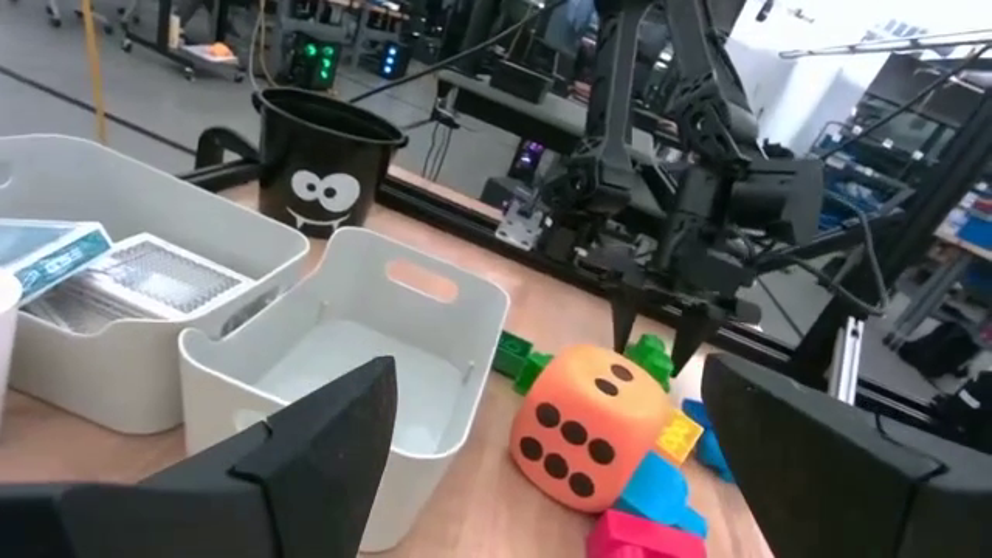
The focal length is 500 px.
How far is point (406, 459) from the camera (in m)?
0.214
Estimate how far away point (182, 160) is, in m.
2.400
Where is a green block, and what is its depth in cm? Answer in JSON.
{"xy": [653, 343], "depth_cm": 49.6}
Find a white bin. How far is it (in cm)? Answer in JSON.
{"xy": [366, 310], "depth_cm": 40.3}
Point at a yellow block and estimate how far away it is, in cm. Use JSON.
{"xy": [679, 434], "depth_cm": 40.8}
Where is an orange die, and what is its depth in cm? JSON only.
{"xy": [594, 411], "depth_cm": 29.9}
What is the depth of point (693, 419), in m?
0.438
